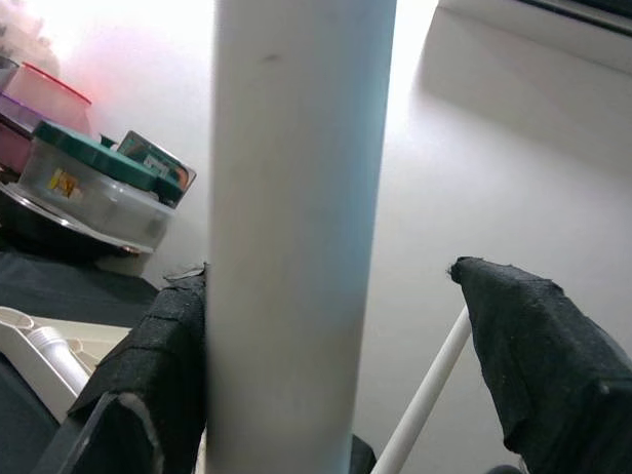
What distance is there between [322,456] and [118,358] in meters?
0.041

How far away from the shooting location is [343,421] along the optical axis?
0.082 m

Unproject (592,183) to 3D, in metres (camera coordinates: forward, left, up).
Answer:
(0.880, -0.592, 0.116)

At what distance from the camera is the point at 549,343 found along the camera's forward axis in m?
0.067

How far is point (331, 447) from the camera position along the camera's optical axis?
80 mm

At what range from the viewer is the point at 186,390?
0.072m

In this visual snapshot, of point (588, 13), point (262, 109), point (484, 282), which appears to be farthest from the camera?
point (588, 13)

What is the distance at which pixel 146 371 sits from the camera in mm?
63

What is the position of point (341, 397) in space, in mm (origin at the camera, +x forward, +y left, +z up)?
(79, -5, -31)

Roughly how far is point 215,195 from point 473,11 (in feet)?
3.434

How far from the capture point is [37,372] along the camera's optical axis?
1.650 feet

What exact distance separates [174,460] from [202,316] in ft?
0.080

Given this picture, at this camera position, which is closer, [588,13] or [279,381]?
[279,381]

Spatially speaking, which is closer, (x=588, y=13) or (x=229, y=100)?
(x=229, y=100)

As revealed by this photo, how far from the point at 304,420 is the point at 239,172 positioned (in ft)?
0.149

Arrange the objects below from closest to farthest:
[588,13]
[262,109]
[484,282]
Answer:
[262,109], [484,282], [588,13]

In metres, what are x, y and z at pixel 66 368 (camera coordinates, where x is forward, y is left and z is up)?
(0.506, 0.307, -0.162)

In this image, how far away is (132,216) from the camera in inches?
40.54

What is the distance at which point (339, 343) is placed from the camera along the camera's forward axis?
0.075 metres

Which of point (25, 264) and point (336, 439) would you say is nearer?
point (336, 439)

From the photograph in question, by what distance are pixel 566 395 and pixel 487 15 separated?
1042 mm

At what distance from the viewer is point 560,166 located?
2.936 ft

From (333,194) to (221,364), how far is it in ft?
0.119
